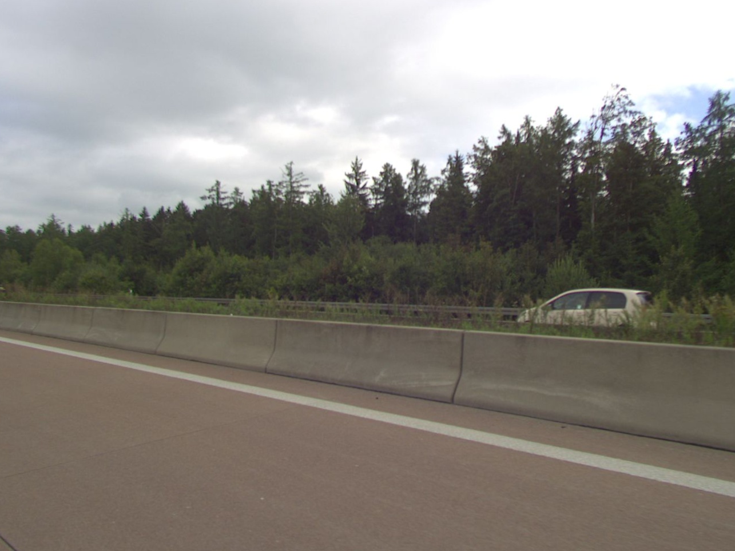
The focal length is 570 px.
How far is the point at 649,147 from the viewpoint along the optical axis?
65776 millimetres

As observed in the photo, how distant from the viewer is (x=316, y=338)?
844 centimetres

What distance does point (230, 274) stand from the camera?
70421 millimetres

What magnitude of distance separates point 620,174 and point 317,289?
39.4 metres

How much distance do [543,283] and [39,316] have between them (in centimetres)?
3856

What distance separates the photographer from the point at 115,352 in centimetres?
1196

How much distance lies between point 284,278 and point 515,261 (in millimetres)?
25411

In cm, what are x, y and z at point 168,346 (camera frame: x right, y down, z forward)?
(-383, 133, 1113)

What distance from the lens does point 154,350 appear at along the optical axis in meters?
11.4

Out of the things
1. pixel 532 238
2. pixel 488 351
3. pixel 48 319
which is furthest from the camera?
pixel 532 238

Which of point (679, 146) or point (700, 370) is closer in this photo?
point (700, 370)

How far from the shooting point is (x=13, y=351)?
40.2 ft

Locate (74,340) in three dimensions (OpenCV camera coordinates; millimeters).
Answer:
(-7102, 1531, 14034)

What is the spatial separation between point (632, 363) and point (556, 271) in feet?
150

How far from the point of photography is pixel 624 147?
6751 cm

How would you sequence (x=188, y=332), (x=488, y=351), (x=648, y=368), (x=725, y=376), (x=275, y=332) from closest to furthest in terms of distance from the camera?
(x=725, y=376) → (x=648, y=368) → (x=488, y=351) → (x=275, y=332) → (x=188, y=332)

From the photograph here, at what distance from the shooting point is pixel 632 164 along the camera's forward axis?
67.6 metres

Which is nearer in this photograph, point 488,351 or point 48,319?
point 488,351

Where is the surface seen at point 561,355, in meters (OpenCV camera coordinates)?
(2.02, 0.81, 5.89)

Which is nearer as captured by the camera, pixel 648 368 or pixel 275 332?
pixel 648 368

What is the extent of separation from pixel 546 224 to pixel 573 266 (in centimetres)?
2203

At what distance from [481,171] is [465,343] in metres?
73.4

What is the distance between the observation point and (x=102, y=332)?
13.3m
